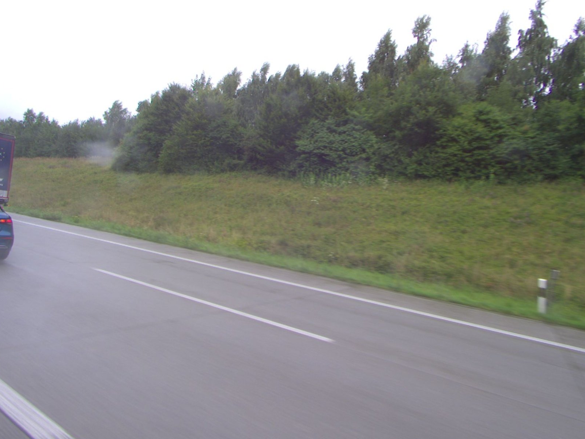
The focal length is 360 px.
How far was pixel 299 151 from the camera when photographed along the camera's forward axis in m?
27.6

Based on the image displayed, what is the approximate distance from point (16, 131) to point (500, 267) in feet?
72.8

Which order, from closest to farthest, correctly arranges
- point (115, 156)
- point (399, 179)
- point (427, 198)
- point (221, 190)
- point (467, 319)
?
point (467, 319), point (427, 198), point (399, 179), point (221, 190), point (115, 156)

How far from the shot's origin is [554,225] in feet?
54.3

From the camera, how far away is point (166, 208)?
2623cm

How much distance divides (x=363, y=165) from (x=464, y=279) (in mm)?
13461

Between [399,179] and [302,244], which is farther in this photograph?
[399,179]

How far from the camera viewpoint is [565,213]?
57.4 ft

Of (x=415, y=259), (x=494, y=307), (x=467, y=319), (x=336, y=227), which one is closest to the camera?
(x=467, y=319)

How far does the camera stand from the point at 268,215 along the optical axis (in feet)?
74.1

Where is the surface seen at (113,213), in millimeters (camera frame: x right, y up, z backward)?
(-13107, 409, -26717)

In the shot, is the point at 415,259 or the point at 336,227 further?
the point at 336,227

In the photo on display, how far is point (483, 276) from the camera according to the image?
13350 mm

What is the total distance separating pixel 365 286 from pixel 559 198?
47.8ft

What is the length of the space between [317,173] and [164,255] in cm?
1668

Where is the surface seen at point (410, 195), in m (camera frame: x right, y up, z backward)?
(7.16, 1.38, -21.75)

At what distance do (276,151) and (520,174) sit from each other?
55.8 feet

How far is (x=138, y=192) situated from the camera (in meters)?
32.6

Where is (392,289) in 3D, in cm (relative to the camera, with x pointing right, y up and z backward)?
(317, -214, -1127)

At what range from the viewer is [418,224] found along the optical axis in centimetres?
1857

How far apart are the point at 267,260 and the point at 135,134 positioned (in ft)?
99.4

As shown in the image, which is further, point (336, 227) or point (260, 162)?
point (260, 162)

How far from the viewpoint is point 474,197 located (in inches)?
795
